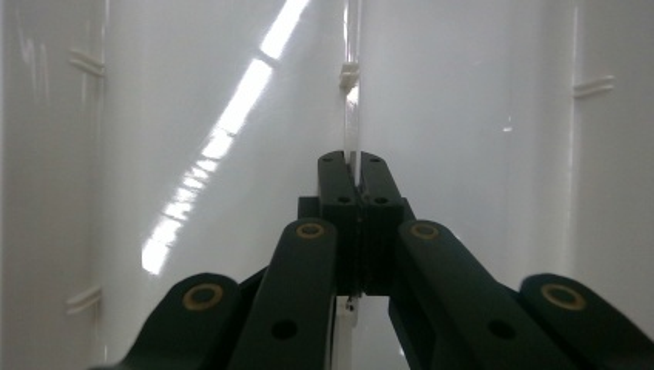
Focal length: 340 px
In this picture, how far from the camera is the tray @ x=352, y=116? I'd say 11.3 cm.
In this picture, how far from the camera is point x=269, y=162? I'd say 11.1 cm.
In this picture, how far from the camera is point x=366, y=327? I'd say 9.8 cm.
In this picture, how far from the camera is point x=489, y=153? I'd say 11.7 cm.
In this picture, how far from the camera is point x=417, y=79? I'd say 11.5 cm.
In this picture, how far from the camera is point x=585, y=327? I'd say 5.2 cm.
